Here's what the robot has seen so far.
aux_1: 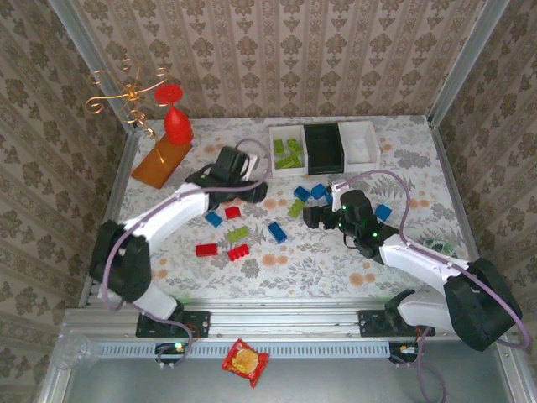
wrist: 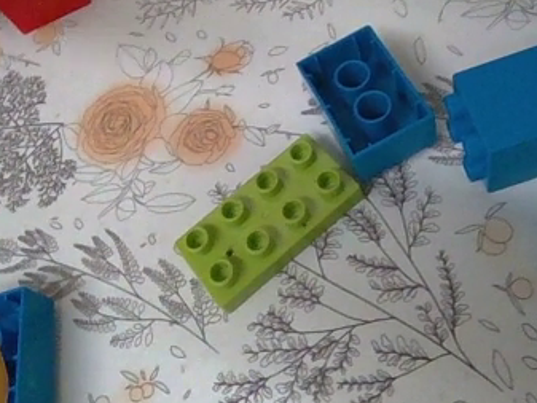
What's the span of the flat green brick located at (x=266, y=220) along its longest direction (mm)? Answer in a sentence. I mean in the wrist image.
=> End to end, the flat green brick located at (x=266, y=220) spans about 63 millimetres.
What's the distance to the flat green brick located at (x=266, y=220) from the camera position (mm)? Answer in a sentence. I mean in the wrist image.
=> The camera sees the flat green brick located at (x=266, y=220) at a depth of 220 millimetres.
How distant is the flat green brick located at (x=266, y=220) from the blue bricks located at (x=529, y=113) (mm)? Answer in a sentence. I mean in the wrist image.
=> A string stretched from the blue bricks located at (x=529, y=113) to the flat green brick located at (x=266, y=220) would measure 95 millimetres.
